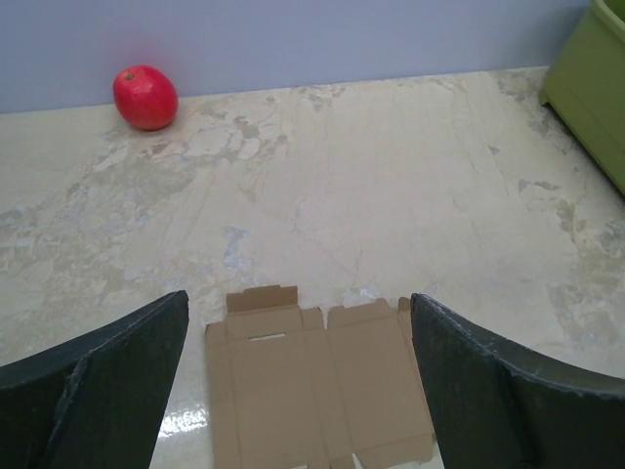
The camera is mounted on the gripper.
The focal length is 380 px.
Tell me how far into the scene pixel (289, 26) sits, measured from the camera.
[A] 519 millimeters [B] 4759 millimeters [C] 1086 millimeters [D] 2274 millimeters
[A] 519 millimeters
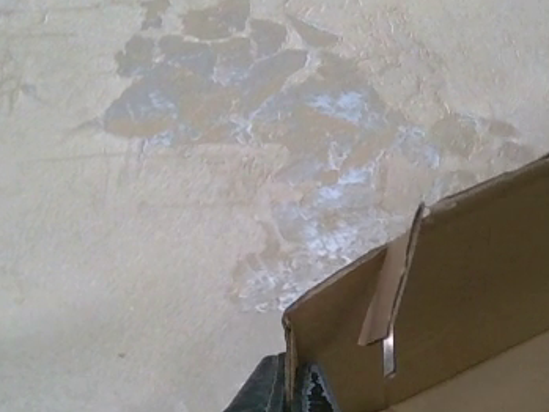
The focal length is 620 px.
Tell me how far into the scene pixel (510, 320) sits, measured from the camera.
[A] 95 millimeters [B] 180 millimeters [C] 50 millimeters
[B] 180 millimeters
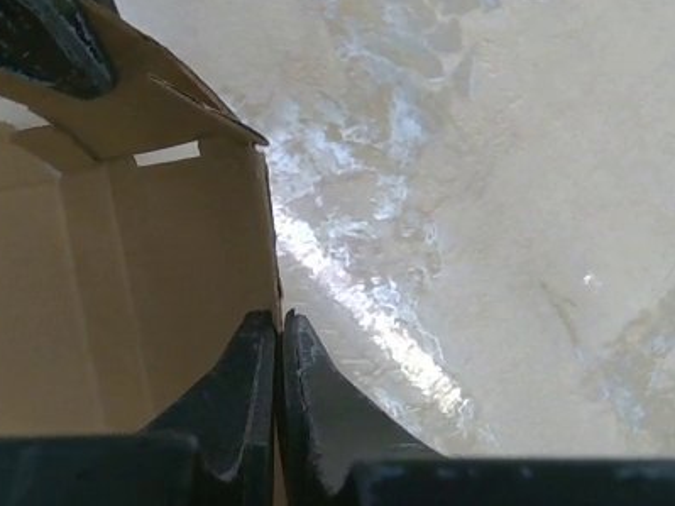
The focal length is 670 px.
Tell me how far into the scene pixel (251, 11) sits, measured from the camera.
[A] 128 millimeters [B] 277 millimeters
[B] 277 millimeters
